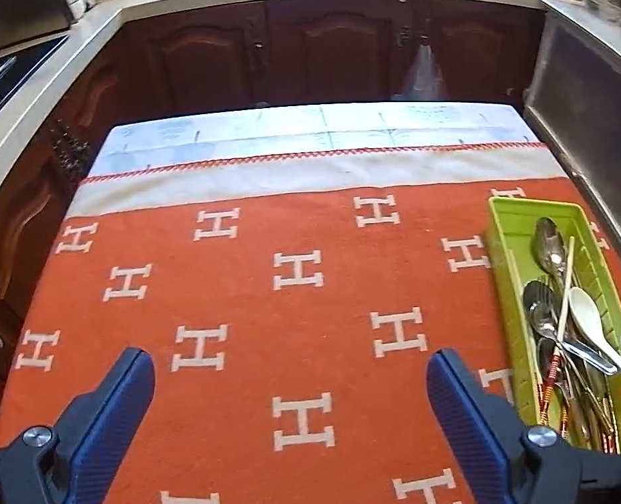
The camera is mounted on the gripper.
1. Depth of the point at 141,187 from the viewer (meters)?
Roughly 0.490 meters from the viewpoint.
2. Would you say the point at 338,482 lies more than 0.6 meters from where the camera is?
No
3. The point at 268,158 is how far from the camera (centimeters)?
51.9 centimeters.
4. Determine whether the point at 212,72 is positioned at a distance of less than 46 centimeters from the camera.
No
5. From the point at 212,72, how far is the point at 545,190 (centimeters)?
Close to 82.6 centimeters.
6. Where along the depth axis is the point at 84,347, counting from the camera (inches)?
Maybe 13.6 inches.
